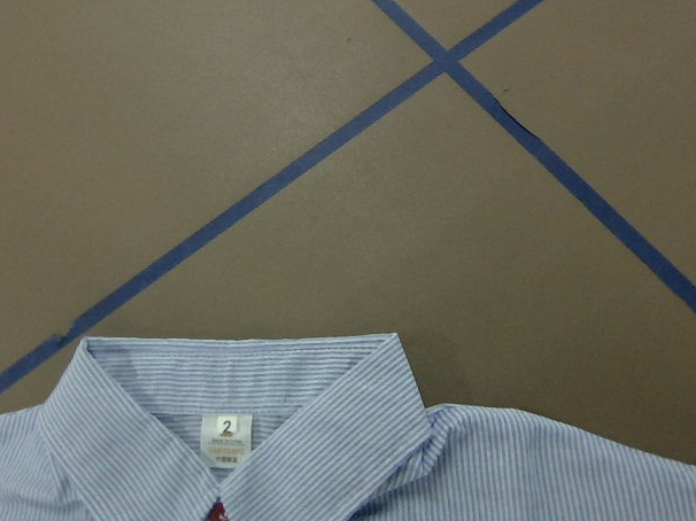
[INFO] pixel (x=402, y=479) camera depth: 0.23 metres
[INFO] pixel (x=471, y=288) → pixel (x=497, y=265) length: 0.02 metres
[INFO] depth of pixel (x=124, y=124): 0.32 metres
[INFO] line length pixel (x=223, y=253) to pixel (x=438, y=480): 0.16 metres
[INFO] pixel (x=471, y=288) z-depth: 0.26 metres
